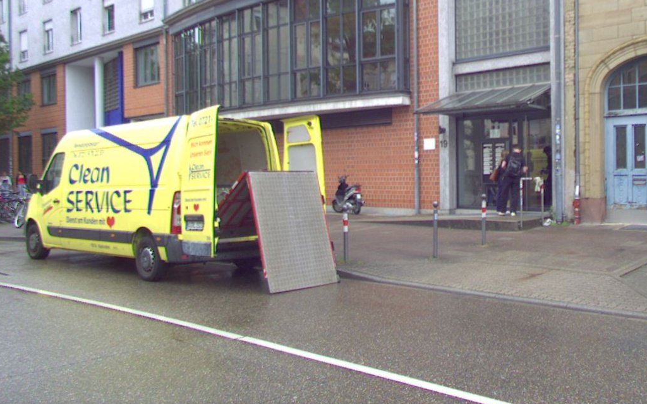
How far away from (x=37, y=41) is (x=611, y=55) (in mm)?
33685

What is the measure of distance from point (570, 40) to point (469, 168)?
188 inches

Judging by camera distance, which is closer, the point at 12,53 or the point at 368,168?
the point at 368,168

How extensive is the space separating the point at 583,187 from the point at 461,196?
395 cm

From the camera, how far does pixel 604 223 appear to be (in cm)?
1360

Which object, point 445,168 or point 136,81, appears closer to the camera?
point 445,168

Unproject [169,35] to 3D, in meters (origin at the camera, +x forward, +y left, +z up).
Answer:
(27.32, 6.36, 6.84)

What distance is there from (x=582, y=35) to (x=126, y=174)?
1006 cm

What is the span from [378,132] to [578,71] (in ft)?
21.2

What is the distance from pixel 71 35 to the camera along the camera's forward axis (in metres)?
34.6

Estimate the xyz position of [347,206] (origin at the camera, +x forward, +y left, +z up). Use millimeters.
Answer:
(18284, -756, -124)

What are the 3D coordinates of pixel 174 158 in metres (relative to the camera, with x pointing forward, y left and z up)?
(9.48, 2.11, 0.62)

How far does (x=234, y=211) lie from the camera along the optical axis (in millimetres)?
9598

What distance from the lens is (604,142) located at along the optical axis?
1356 centimetres

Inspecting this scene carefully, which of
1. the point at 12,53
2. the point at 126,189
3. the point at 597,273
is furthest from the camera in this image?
the point at 12,53

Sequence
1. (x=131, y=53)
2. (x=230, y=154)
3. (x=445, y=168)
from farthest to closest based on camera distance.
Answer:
1. (x=131, y=53)
2. (x=445, y=168)
3. (x=230, y=154)

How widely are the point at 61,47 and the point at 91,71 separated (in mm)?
1842

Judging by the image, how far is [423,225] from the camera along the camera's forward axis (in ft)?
48.9

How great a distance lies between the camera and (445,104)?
16.8 metres

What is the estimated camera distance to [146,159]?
10.1 metres

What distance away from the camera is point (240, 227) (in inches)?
394

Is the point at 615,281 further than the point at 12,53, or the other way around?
the point at 12,53

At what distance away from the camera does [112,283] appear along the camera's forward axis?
403 inches
